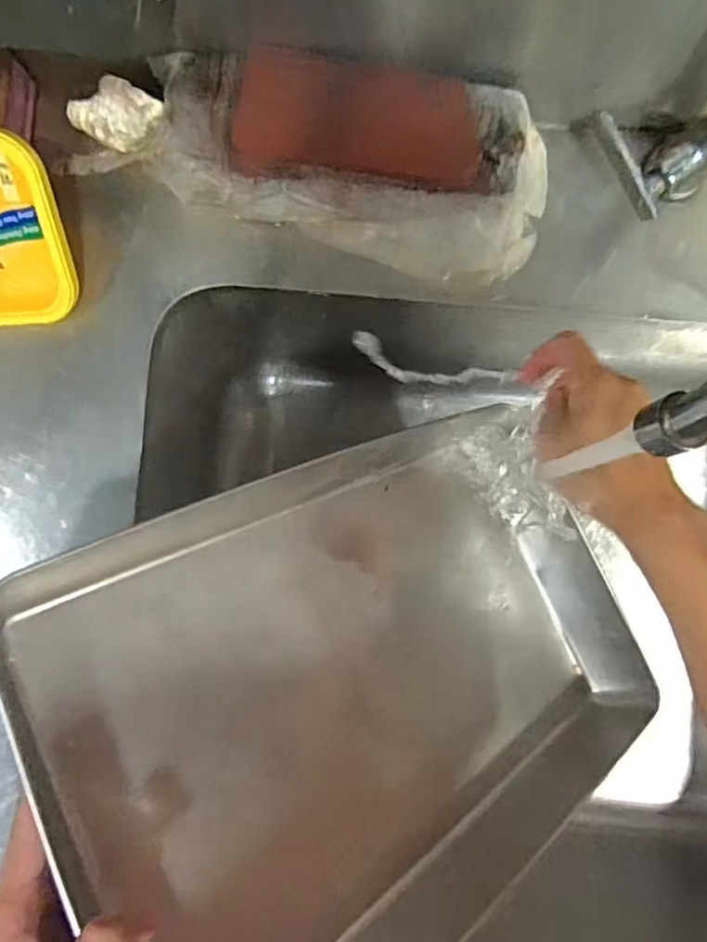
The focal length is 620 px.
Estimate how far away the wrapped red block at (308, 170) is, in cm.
41.0
